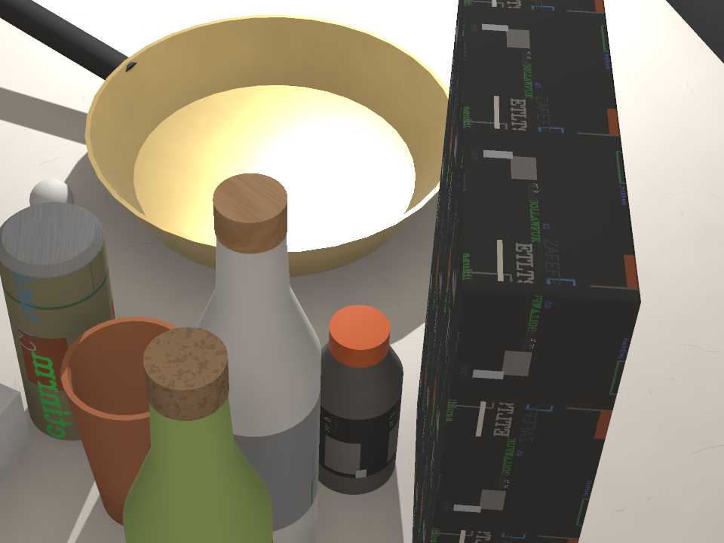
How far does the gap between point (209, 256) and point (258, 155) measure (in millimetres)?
122

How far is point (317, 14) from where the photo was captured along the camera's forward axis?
3.427 ft

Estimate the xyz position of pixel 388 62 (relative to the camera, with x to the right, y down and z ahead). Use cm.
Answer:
(1.8, -14.4, 94.7)

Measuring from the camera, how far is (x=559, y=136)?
18.77 inches

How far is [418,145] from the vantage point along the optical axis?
0.921m

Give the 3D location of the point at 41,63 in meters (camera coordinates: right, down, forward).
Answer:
(-0.231, -0.150, 0.988)

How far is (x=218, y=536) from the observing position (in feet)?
1.733

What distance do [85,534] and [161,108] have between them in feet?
1.113

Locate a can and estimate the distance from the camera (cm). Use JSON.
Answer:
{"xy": [53, 299], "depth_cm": 66.7}

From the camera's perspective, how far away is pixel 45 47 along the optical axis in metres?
1.002

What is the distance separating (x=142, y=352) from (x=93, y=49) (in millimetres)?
309

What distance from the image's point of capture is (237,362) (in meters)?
0.587

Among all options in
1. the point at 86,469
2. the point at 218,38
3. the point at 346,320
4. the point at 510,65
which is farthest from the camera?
the point at 218,38

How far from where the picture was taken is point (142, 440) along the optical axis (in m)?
0.647

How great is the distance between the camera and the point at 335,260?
2.732 feet

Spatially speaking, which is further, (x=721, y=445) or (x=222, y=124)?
(x=222, y=124)

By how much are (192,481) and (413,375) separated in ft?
0.963

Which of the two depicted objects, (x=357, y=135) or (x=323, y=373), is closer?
(x=323, y=373)
